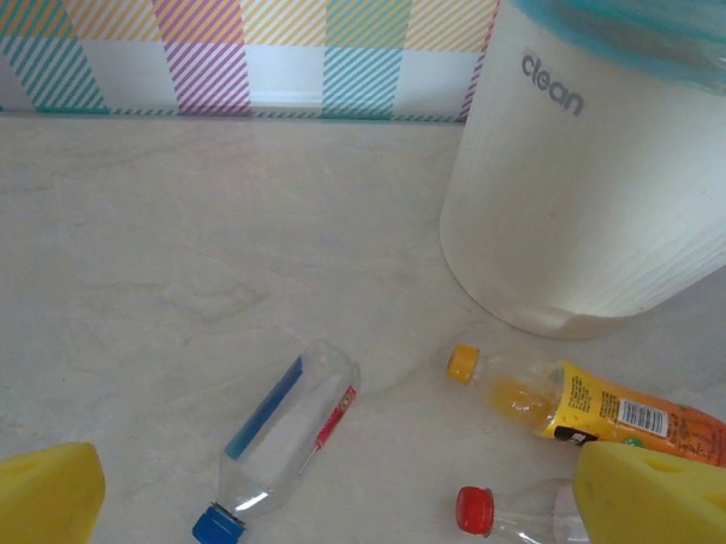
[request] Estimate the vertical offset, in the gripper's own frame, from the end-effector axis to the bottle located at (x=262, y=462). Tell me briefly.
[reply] The gripper should go 18.0cm down.
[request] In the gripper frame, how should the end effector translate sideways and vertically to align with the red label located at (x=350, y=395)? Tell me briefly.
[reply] Shift 1.2cm to the right and 15.5cm down.
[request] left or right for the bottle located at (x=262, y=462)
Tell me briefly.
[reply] For the bottle located at (x=262, y=462), it's left.
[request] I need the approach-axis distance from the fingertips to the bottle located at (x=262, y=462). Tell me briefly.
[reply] Still 17.4cm.
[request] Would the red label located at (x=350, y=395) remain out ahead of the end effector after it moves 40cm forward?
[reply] nope
